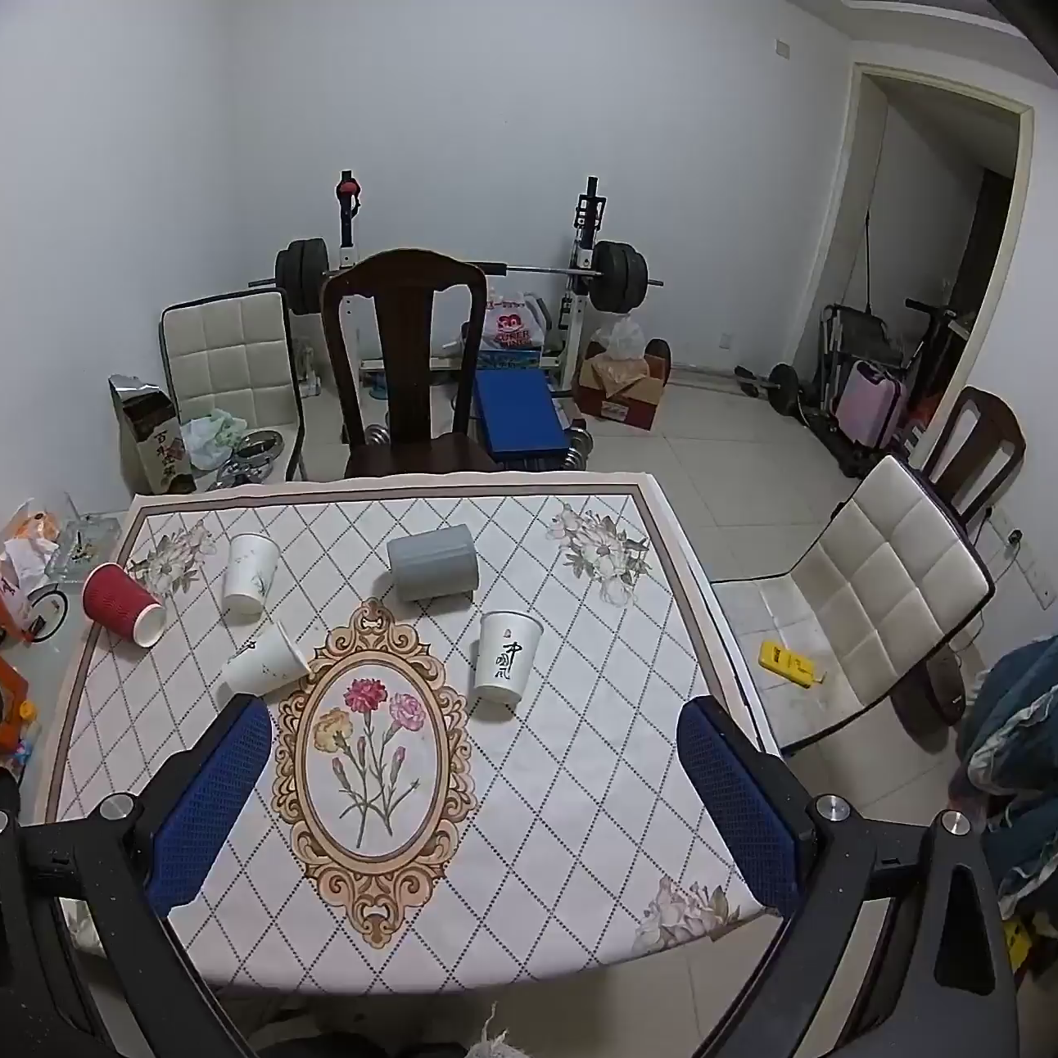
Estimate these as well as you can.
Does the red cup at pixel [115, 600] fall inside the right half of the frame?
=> No.
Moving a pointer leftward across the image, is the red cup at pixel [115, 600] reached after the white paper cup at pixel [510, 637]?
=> Yes.
